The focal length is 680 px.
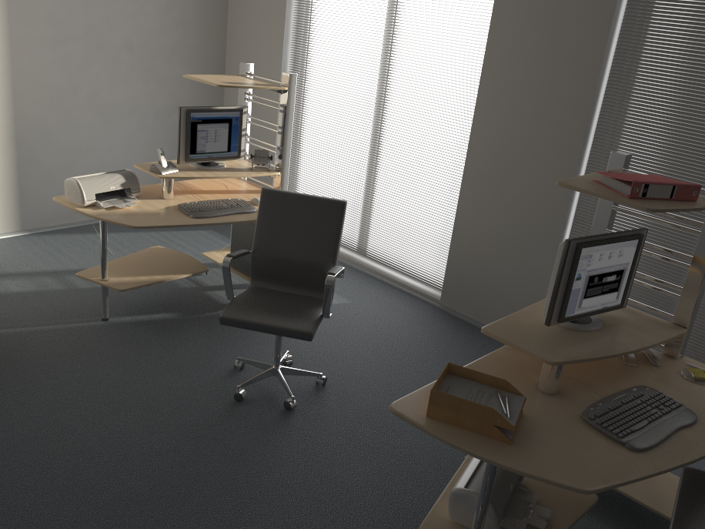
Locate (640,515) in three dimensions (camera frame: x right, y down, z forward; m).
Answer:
(1.34, 1.17, 3.22)

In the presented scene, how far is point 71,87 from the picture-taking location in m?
5.40

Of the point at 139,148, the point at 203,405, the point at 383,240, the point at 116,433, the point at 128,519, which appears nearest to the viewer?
the point at 128,519

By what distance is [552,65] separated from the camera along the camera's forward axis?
4.16 meters

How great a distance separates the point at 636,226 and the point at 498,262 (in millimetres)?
955

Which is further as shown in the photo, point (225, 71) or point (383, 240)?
point (225, 71)

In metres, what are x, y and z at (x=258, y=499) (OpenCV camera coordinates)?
(-0.42, 1.03, 3.00)

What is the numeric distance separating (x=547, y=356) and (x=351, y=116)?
3.31 meters

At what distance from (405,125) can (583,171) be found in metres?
1.51

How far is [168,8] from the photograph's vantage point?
577 centimetres

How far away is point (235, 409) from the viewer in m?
3.61

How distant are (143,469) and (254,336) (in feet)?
4.62

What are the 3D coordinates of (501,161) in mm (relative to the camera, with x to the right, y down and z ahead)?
(986, -683, 4535)

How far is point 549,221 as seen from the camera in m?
4.38

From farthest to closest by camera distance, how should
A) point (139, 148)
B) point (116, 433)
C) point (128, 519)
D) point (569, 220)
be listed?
1. point (139, 148)
2. point (569, 220)
3. point (116, 433)
4. point (128, 519)

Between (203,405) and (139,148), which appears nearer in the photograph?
(203,405)

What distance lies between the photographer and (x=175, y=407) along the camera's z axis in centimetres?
356

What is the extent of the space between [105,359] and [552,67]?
3.18 meters

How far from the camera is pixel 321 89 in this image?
5.65 meters

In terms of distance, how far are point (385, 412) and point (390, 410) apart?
131 centimetres

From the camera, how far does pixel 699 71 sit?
3.68 m

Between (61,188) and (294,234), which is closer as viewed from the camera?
(294,234)

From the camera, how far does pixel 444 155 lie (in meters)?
4.92
